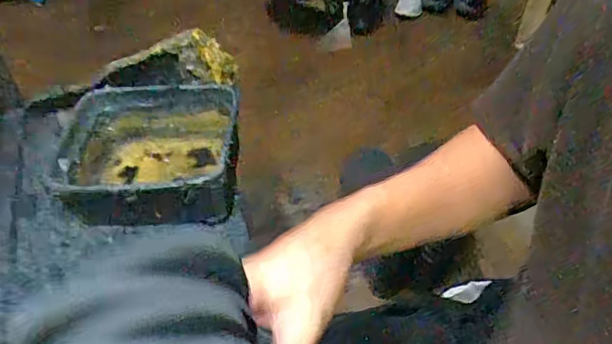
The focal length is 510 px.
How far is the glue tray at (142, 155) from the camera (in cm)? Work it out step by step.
Endpoints: (56, 154), (238, 154)
True span ≈ 21.4 cm
Span in the image = 238 - 56 = 182 px
Distance from the camera = focal length · true span / span in the image = 510 · 21.4 / 182 = 60.0 cm
